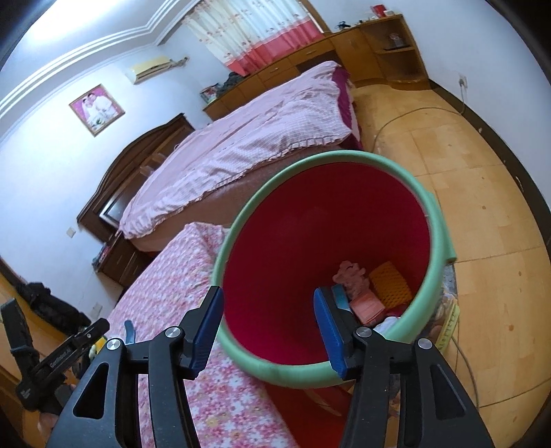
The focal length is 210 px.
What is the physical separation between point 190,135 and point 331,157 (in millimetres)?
2736

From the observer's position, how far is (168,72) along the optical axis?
242.5cm

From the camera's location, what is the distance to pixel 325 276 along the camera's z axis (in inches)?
15.04

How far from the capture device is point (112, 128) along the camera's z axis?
1.810 m

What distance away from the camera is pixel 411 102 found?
126.8 cm

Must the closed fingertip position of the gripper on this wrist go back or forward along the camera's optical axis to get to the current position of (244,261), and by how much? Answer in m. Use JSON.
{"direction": "forward", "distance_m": 0.145}

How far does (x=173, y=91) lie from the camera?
254.1cm

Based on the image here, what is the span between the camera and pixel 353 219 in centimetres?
29.3

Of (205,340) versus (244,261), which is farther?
(244,261)

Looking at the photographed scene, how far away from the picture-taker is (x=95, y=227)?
1645 mm

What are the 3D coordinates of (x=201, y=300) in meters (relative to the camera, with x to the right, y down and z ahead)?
(-0.086, 0.080, 0.247)

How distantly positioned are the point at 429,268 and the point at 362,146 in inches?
55.05

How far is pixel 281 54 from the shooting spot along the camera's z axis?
7.277ft

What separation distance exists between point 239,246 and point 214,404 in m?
0.190

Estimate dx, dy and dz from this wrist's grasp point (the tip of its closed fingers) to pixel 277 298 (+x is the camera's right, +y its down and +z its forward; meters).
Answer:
(0.009, 0.060, 0.185)

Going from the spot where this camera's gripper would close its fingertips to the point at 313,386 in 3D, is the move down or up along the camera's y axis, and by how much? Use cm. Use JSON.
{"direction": "down", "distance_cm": 5.9}

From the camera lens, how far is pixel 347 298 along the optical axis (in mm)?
345

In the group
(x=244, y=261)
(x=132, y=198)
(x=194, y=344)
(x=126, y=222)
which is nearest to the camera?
(x=194, y=344)

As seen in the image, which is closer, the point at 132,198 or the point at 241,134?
the point at 241,134

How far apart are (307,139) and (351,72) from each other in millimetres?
2370

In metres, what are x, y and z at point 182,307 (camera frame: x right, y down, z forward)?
(-0.120, 0.097, 0.259)

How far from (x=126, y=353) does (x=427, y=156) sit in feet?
4.337

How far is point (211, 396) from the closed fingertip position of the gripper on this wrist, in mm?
127

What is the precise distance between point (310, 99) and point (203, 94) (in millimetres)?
3196

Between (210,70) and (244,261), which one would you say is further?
(210,70)

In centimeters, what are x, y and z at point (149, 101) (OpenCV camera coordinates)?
(-171.9, -190.1, 220.6)

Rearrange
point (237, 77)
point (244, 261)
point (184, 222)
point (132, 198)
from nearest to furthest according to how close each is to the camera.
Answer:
point (244, 261)
point (184, 222)
point (132, 198)
point (237, 77)
